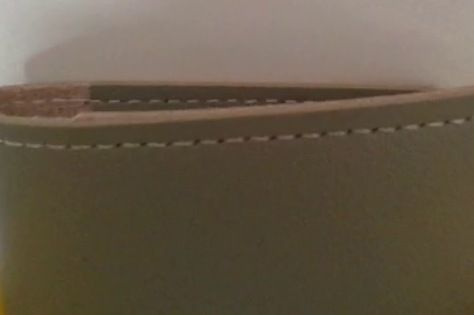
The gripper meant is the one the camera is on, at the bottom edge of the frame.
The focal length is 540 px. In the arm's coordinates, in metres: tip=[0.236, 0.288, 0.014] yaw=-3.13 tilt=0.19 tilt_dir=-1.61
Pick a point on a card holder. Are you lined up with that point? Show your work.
Card holder: pixel (257, 249)
Going straight down, the gripper lands at: (255, 302)
Offset right in the picture ≈ 0.000 m
Offset up in the picture ≈ 0.023 m
Picture right, in the arm's axes = (cos(yaw), sin(yaw)) = (cos(-3.13), sin(-3.13)) = (-1.000, -0.012)
Picture up, in the arm's axes = (-sin(yaw), cos(yaw)) = (0.012, -1.000)
Move = offset right × picture right + offset up × picture up = 0.000 × (-1.000, -0.012) + 0.023 × (0.012, -1.000) = (0.000, -0.023) m
Goal = tip + move = (0.236, 0.288) + (0.000, -0.023) = (0.236, 0.265) m
Length of the move = √(0.000² + (-0.023)²) = 0.023 m
Lined up (within 0.02 m)? 0.023 ≥ 0.02, so no
